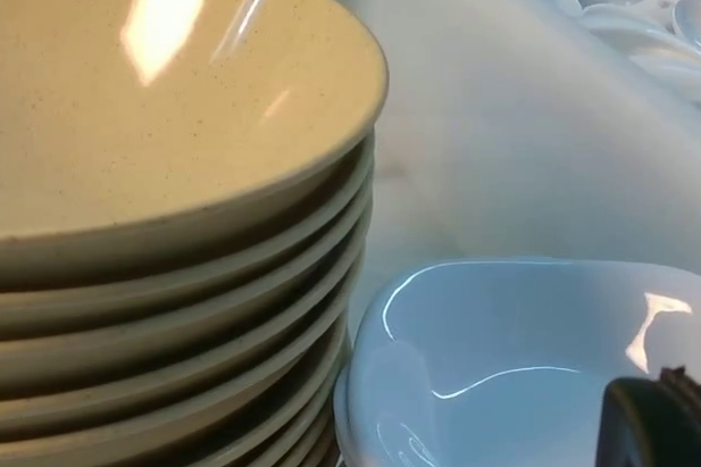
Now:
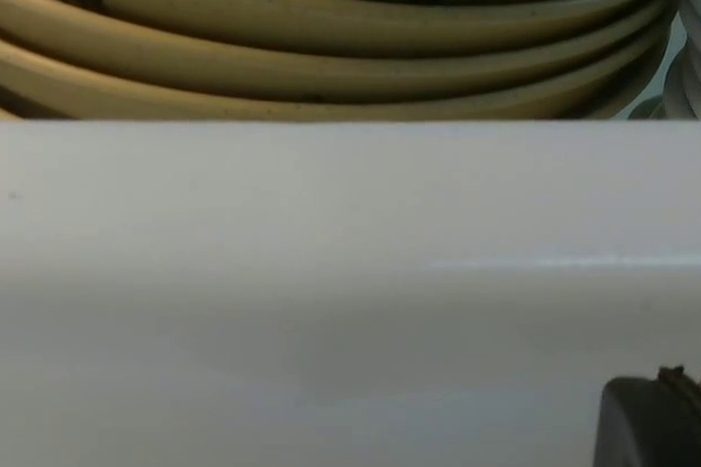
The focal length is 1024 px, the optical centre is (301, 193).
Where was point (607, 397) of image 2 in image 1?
on the gripper
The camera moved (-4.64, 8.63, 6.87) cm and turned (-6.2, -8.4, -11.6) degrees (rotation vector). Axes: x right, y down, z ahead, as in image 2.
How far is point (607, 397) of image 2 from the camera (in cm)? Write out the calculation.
Match in image 1: it moves with the camera, so can't triangulate
Estimated depth ≈ 11.7 cm
